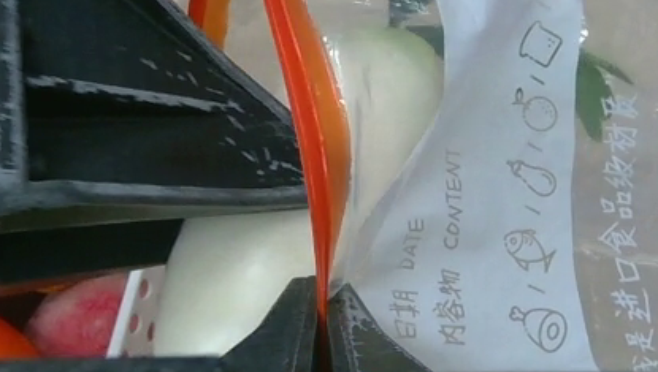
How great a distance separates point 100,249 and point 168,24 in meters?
0.072

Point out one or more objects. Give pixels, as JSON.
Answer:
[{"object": "thin red-orange zipper strip", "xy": [283, 35]}]

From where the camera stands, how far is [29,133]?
0.136 metres

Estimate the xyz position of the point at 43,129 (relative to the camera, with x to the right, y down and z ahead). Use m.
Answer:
(-0.057, -0.012, 0.138)

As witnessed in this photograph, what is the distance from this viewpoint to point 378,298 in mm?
148

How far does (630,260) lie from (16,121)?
254 millimetres

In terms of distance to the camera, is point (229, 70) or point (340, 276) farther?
point (229, 70)

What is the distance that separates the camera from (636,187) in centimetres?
30.2

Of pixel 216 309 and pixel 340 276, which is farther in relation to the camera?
pixel 216 309

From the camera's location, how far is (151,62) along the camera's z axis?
153mm

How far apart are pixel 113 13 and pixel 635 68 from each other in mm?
267

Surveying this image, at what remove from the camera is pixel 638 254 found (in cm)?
29.3

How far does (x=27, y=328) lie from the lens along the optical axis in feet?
1.001

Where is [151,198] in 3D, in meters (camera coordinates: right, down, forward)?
(-0.036, 0.002, 0.142)

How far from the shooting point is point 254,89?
0.538ft

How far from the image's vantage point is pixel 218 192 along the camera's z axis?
0.152m

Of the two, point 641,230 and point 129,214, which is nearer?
point 129,214

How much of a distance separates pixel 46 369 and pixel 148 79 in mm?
124
